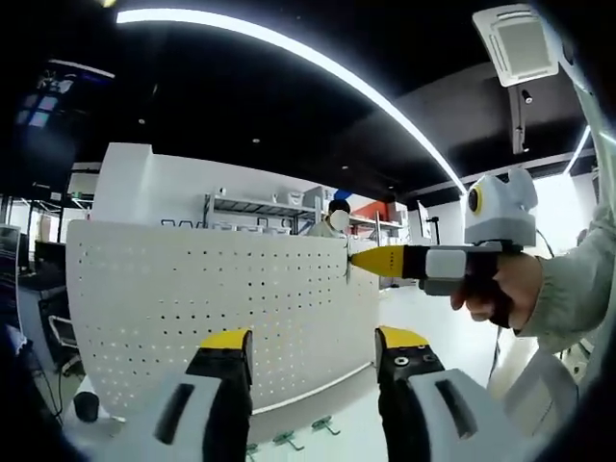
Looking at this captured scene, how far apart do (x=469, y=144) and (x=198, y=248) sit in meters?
4.230

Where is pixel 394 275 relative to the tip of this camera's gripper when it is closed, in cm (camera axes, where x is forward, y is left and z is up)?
(2.3, -6.7, 1.9)

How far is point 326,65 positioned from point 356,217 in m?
2.659

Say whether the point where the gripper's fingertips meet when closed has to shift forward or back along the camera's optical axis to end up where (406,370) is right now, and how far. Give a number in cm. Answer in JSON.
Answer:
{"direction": "back", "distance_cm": 5.7}

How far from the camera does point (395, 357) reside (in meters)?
0.079

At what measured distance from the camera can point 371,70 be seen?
1566 mm

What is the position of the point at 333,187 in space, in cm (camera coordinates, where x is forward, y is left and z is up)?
(406.7, -44.1, 97.9)

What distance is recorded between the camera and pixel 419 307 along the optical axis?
106.5 cm

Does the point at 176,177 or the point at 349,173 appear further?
the point at 349,173

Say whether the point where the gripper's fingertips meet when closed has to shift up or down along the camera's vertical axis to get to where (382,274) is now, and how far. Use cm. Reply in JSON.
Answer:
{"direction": "up", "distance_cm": 1.9}

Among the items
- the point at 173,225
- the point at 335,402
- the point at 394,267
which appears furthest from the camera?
the point at 173,225

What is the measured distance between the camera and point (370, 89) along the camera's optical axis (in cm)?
143.5

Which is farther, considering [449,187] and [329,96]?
[449,187]

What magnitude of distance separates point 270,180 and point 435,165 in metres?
3.274

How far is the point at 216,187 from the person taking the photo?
102.60 inches

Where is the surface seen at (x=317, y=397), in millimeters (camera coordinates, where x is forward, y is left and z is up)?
(356, -12, -367)

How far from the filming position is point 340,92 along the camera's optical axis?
1.892m

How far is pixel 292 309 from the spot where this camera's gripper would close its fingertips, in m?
0.268

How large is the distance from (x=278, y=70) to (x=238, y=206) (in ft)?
5.764

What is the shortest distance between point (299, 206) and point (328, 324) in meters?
2.592

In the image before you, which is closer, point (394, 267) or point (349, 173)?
point (394, 267)

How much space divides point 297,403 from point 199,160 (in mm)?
3046

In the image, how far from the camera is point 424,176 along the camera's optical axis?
3978 mm

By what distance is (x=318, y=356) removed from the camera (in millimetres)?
396

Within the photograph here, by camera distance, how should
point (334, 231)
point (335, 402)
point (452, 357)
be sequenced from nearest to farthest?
1. point (335, 402)
2. point (452, 357)
3. point (334, 231)

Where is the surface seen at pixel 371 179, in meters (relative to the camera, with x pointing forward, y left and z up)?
(3.974, -1.219, 1.149)

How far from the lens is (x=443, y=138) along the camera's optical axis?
8.541 ft
